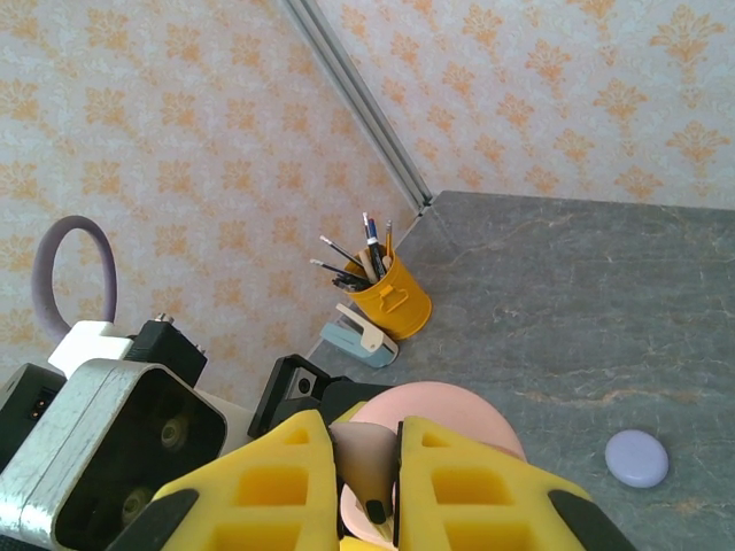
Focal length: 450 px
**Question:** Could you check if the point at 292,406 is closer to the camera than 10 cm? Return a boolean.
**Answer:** False

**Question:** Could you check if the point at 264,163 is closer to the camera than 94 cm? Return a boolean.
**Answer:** True

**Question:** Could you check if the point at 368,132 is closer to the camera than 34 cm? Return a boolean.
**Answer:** False

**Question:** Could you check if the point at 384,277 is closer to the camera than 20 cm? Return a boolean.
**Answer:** False

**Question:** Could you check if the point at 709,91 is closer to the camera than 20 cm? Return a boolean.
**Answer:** False

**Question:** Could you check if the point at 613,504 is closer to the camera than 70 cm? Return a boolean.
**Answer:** True

